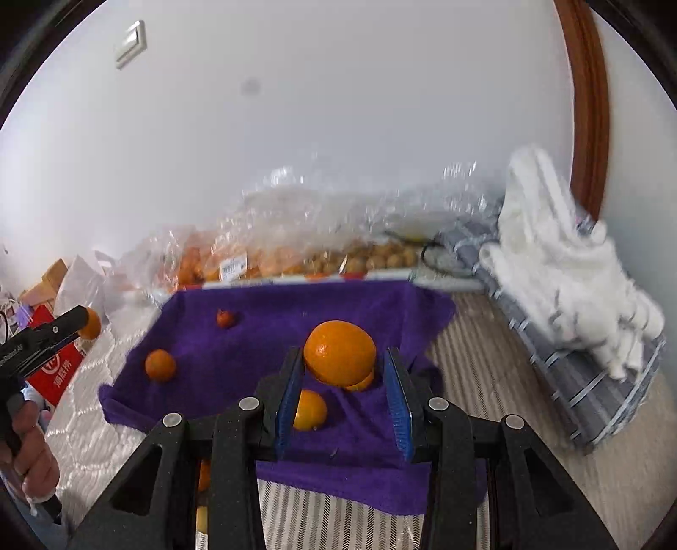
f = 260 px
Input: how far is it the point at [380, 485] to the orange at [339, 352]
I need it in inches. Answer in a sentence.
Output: The distance of the point at [380, 485] from the orange at [339, 352] is about 3.7 inches.
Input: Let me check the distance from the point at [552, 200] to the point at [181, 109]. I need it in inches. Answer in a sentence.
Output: The 3D distance between the point at [552, 200] and the point at [181, 109] comes to 21.6 inches.
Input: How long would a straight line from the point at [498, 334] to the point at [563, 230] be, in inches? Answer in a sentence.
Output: From the point at [498, 334] to the point at [563, 230] it is 5.1 inches.
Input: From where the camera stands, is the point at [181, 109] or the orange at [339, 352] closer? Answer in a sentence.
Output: Of the orange at [339, 352] and the point at [181, 109], the one nearer the lens is the orange at [339, 352].
